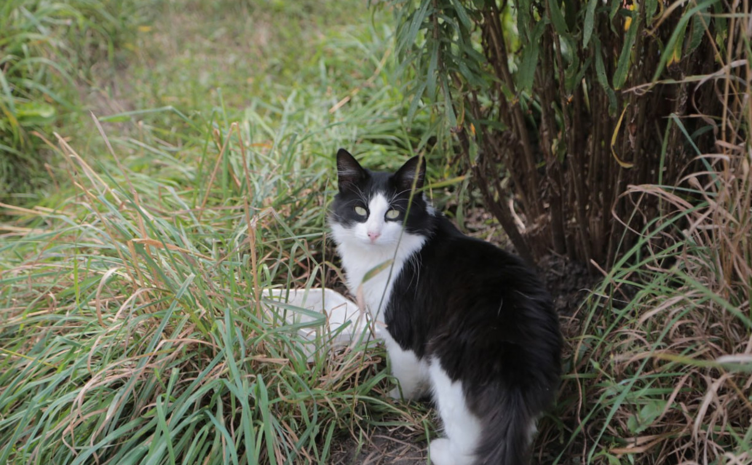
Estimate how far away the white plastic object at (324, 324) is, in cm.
184.9
